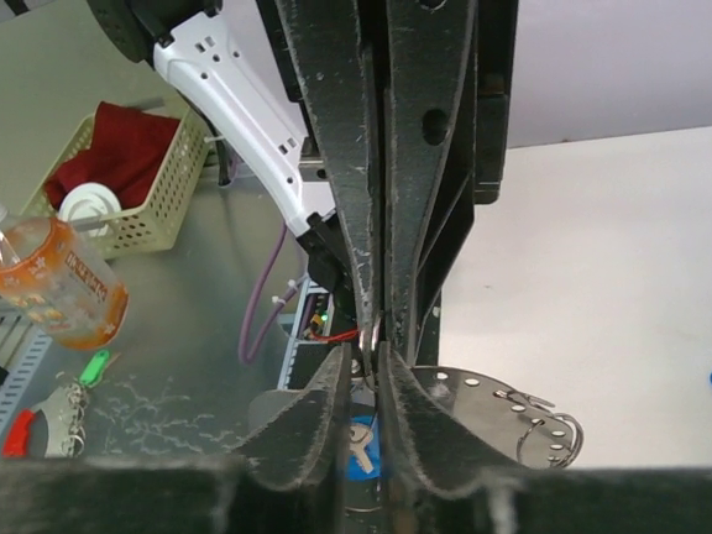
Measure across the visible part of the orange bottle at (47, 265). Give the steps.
Actual span ≈ 10.0 cm
Opposite edges: (15, 306), (74, 231)
Span in the image = √((74 - 15)² + (306 - 231)²) = 95 px
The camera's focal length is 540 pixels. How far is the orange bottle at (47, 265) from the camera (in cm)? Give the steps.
Depth = focal length · actual span / span in the image = 540 · 10.0 / 95 = 56.8 cm
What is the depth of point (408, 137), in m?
0.146
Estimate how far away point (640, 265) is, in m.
0.545
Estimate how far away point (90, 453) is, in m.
0.557
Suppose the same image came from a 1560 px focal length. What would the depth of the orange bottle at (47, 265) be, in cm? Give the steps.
Depth = focal length · actual span / span in the image = 1560 · 10.0 / 95 = 164.2 cm
